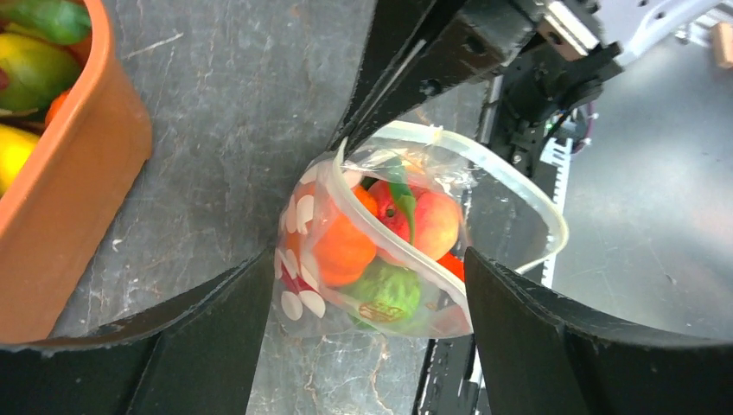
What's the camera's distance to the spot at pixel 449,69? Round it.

about 14 cm

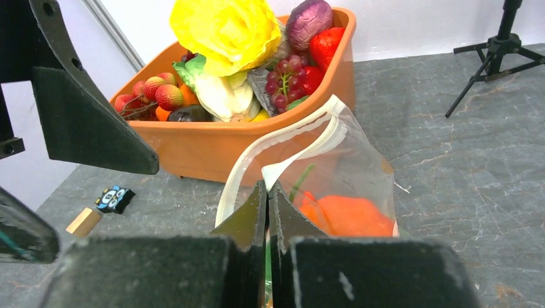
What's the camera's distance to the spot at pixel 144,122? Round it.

about 37 cm

